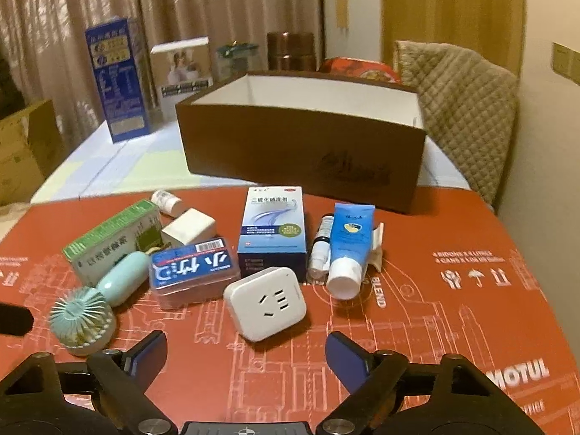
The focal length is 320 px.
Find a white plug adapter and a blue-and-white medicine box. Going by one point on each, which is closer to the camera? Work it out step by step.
White plug adapter: pixel (268, 302), depth ~ 24.8 cm
Blue-and-white medicine box: pixel (274, 227), depth ~ 31.3 cm
Compare the depths: 24.8 < 31.3
Answer: white plug adapter
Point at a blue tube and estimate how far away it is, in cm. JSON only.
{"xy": [350, 244], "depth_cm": 28.0}
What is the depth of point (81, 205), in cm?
46.8
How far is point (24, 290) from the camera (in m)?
0.334
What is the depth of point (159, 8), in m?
1.122
